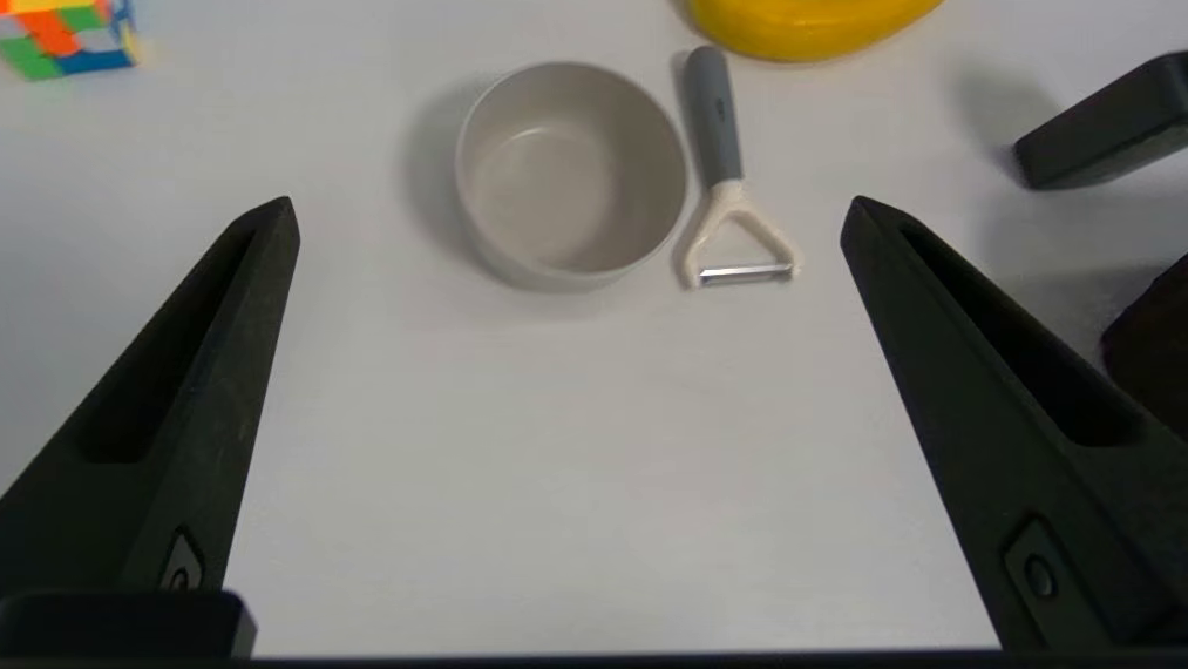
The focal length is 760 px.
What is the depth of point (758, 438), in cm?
39.0
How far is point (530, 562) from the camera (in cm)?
35.7
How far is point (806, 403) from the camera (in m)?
0.40
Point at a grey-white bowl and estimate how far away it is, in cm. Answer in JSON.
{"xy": [570, 170], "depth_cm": 41.5}
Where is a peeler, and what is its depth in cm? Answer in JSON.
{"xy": [731, 177], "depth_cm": 41.7}
